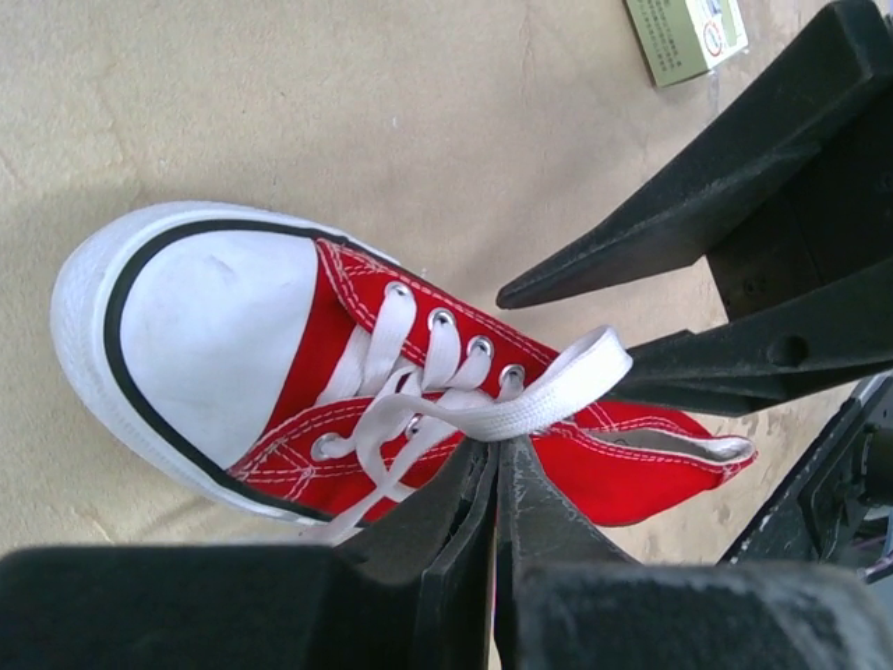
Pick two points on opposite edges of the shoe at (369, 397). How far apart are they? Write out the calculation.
Physical size ≈ 20.6 cm
Edges: (56, 286), (672, 505)
Size in pixels = √((672 − 56)² + (505 − 286)²) = 654 px
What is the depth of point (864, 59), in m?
0.124
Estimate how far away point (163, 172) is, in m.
0.179
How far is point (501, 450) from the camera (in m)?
0.124
